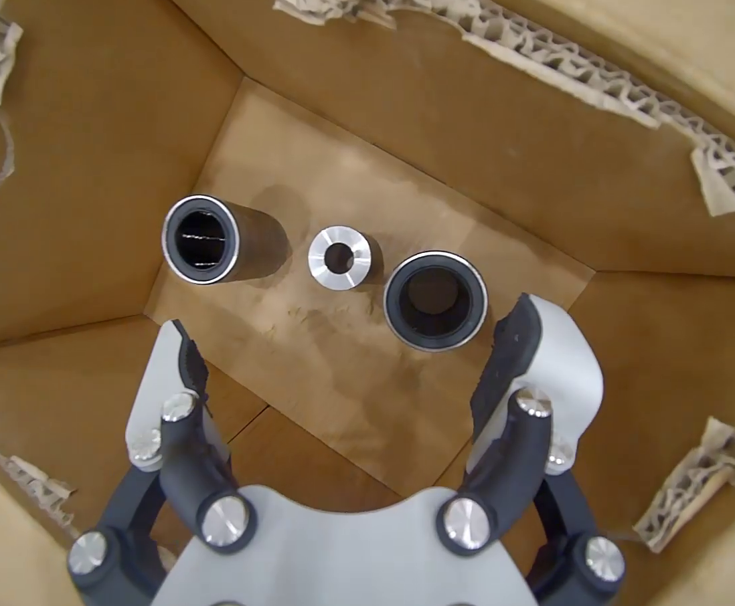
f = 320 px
In this image, the depth of the sleeve at [199, 249] is roughly 19 cm.
Depth-wise, of pixel [609, 506] and pixel [112, 478], the nearer is pixel [609, 506].
The straight-line distance between the sleeve at [199, 249] and pixel [164, 100] is 10 cm.
Of pixel [644, 600] and the silver bushing at [341, 256], the shallower in depth is pixel [644, 600].
Looking through the camera, pixel [203, 545] is about 5 cm away.
Looking at pixel [164, 100] and pixel [453, 93], the one further back is pixel [164, 100].
